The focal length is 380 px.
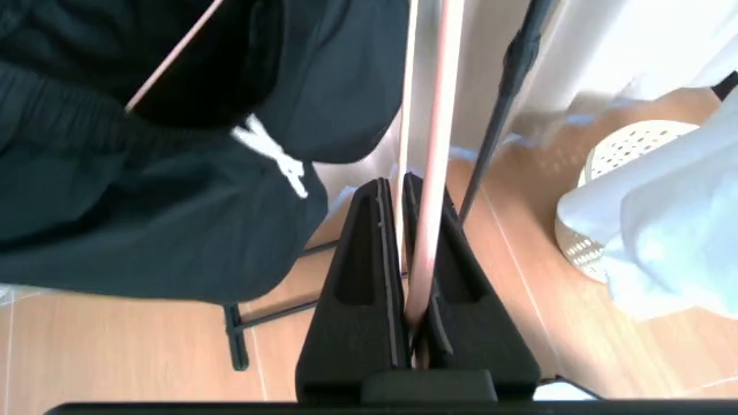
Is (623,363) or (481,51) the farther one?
(623,363)

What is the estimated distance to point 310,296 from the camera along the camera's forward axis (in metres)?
1.15

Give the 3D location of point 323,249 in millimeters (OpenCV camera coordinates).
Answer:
(-137, 135, 1204)

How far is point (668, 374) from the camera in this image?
0.95m

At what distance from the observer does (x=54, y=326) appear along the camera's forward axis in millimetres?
1178

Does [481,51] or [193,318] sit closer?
[481,51]

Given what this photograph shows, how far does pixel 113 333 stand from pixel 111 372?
0.373ft

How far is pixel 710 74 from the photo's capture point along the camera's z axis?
105.9cm

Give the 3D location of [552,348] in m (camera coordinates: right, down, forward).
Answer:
(0.504, 0.382, 1.003)

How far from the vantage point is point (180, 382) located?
105.8cm

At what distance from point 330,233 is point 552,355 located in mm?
726

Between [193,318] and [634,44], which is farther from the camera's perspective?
[193,318]

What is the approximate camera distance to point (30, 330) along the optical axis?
1182 millimetres

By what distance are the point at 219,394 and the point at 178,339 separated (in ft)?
0.70

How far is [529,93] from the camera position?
0.92 metres

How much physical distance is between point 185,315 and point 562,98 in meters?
1.24

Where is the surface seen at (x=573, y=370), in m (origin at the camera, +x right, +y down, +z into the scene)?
(0.547, 0.431, 0.976)

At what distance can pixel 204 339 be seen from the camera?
43.27 inches

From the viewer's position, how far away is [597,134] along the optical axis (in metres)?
1.23

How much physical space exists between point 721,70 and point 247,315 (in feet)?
5.07

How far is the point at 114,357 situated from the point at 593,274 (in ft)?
4.60
